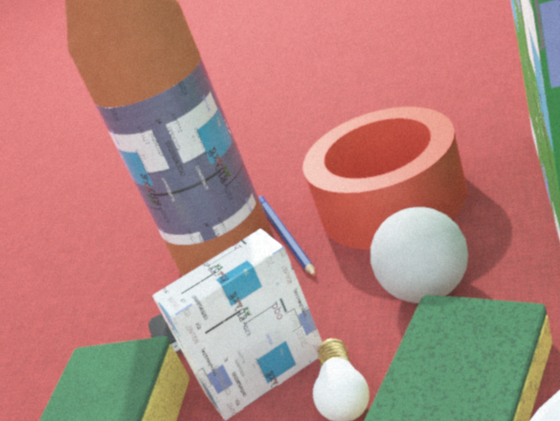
How far into the scene is the pencil at x=287, y=237, counting from the camera?
A. 388 millimetres B. 567 millimetres
-> B. 567 millimetres
Which is nearest the camera out of the box at x=241, y=322 and pixel x=393, y=190?
A. pixel x=393, y=190 B. the box at x=241, y=322
-> B. the box at x=241, y=322
Distance of the ball at x=418, y=254 from the lens?
A. 214 millimetres B. 439 millimetres C. 904 millimetres
-> B. 439 millimetres
Does the bulb at x=339, y=385 or pixel x=60, y=52 sit farther from the camera?
A. pixel x=60, y=52 B. the bulb at x=339, y=385
-> A. pixel x=60, y=52
how far away is pixel x=123, y=71 from the camera in this shot
A. 1338 millimetres B. 467 millimetres C. 790 millimetres
-> B. 467 millimetres
Camera distance of pixel x=397, y=292?
A. 203 millimetres B. 454 millimetres C. 304 millimetres D. 679 millimetres
-> B. 454 millimetres
Pixel x=103, y=396 is less than 800 millimetres from camera, true?
A. No B. Yes
-> B. Yes
Where along the depth axis is pixel x=281, y=268, counting from the camera?
A. 426 millimetres B. 231 millimetres C. 788 millimetres
-> A. 426 millimetres
